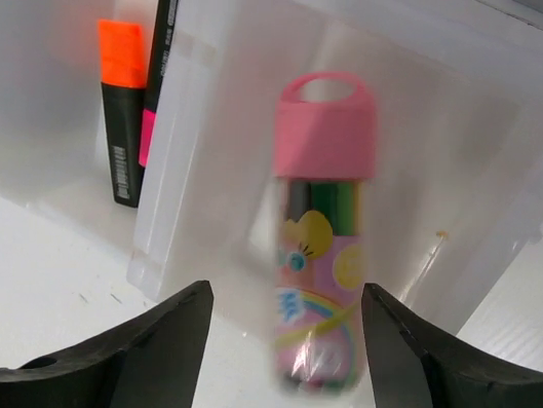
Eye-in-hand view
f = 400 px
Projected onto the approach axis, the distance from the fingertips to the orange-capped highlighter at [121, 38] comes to 13.8 cm.
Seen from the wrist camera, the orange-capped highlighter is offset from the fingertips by 9.1 cm left.
